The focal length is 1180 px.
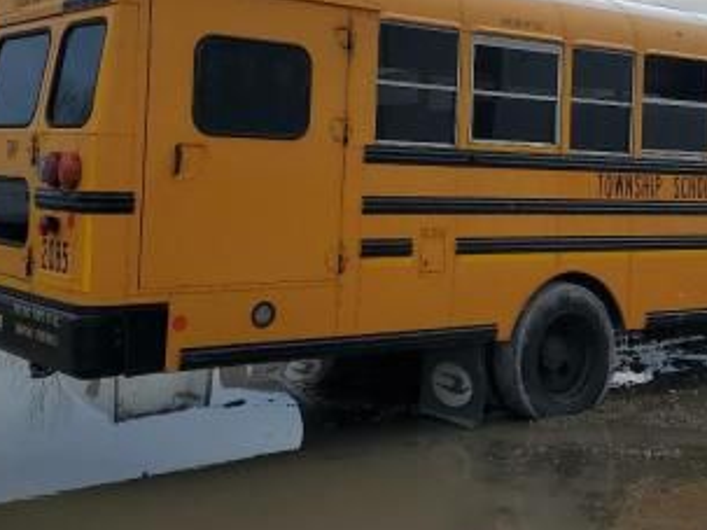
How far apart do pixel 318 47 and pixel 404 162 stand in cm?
85

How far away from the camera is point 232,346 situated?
5961 millimetres

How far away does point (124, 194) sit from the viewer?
555 cm

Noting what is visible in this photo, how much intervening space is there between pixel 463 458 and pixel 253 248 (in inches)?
68.7

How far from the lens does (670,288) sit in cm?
793

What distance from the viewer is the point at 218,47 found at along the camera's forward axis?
577 centimetres

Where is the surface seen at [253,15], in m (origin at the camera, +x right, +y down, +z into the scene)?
(-0.50, -1.25, 5.86)

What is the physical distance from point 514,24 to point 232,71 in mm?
1928

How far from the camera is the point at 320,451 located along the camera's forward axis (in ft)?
22.5

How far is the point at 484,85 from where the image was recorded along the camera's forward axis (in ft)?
22.3

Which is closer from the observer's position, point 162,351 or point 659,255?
point 162,351

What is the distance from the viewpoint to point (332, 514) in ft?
18.8

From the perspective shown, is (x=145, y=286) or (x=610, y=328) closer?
(x=145, y=286)

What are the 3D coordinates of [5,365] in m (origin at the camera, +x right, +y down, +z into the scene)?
(-2.53, 0.72, 8.83)

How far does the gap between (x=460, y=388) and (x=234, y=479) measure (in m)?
1.64

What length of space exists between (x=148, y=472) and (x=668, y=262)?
371cm

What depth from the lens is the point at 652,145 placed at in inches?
301

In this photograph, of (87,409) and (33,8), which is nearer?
(33,8)

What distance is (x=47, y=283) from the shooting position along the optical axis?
5842 millimetres

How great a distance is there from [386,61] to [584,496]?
2514 millimetres

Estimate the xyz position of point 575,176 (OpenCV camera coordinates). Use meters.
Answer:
(1.38, -0.55, 7.26)
